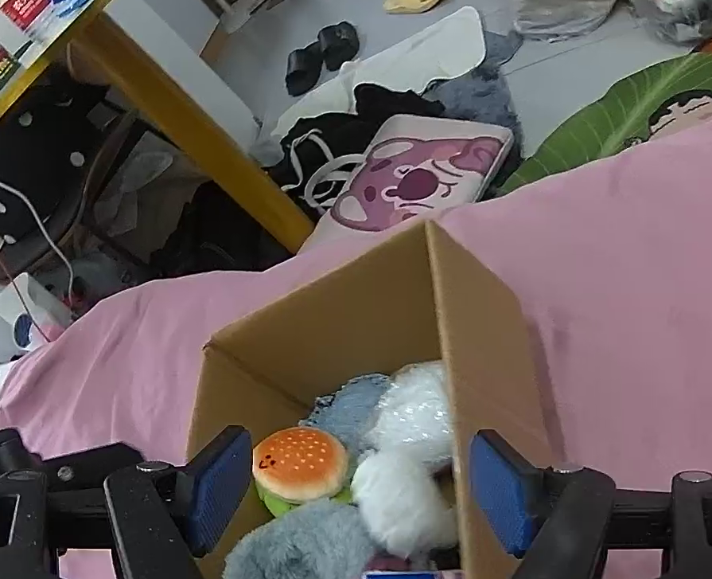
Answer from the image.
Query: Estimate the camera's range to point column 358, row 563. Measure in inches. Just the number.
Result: 8.8
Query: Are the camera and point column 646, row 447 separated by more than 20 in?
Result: no
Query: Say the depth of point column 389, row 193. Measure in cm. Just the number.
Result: 103.6
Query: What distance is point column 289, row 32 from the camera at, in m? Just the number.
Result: 2.210
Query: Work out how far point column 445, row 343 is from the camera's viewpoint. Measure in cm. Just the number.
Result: 20.9
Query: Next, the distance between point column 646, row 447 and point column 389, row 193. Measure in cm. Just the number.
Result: 83.6
